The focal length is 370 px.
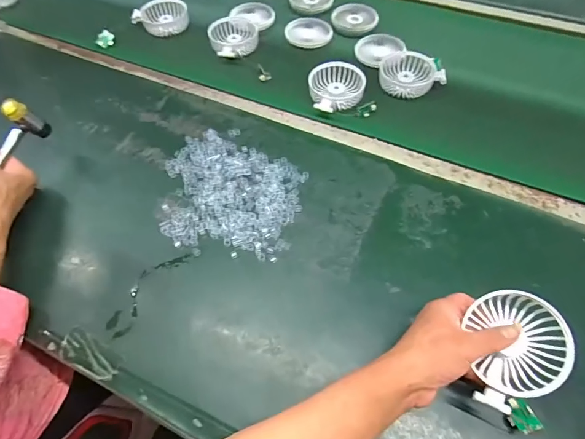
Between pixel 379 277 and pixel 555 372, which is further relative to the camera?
pixel 379 277

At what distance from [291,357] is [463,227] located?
0.870 feet

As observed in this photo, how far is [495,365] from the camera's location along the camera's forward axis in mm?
358

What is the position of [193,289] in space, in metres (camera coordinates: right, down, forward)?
(-0.119, 0.083, 0.444)

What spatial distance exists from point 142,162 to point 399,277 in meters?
0.398

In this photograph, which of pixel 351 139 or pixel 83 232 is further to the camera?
pixel 351 139

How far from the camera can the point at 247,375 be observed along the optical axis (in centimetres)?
39.2

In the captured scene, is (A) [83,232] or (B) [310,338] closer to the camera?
(B) [310,338]

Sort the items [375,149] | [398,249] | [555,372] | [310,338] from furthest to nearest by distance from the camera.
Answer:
[375,149] > [398,249] > [310,338] > [555,372]

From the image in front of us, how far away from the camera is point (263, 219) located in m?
0.481

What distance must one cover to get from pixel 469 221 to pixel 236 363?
0.330 m

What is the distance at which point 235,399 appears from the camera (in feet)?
1.246

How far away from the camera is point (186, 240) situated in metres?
0.472

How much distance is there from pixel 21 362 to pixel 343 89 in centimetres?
60.8

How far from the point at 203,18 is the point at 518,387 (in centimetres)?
76.6

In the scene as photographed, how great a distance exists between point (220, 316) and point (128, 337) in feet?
0.338

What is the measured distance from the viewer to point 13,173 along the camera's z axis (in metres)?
0.458

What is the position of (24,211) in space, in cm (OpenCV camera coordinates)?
(-35.9, -1.0, 49.8)

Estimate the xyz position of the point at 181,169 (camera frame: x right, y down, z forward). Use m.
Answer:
(-0.158, -0.071, 0.528)

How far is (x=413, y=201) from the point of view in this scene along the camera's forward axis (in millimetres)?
495

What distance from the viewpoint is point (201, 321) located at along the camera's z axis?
426 millimetres

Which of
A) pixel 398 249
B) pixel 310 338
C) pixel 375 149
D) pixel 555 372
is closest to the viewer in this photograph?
pixel 555 372

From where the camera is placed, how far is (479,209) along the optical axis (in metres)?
0.479
